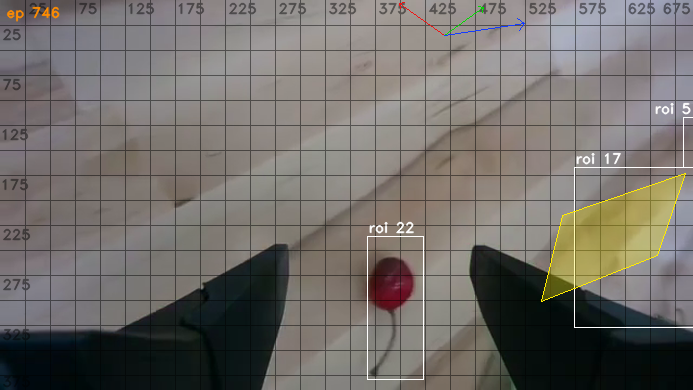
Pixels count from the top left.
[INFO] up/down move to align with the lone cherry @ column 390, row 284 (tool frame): 4cm down
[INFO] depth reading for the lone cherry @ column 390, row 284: 16cm
